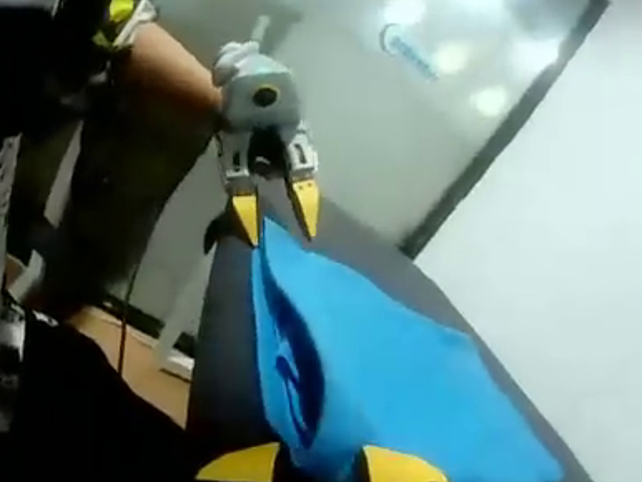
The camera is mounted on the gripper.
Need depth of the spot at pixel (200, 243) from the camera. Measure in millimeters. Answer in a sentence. Looking through the camera, the spot at pixel (200, 243) is about 1141 mm away.
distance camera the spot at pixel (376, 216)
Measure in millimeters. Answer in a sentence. From where the picture was taken, the spot at pixel (376, 216) is about 1206 mm away.
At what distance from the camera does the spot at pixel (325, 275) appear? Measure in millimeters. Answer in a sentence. In this image, the depth of the spot at pixel (325, 275) is roughly 291 mm.
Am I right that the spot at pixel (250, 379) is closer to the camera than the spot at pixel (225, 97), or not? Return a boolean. True
